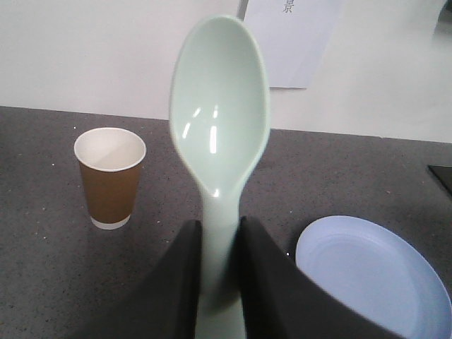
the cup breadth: 3 inches
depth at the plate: 21 inches
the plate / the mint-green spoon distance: 20 inches
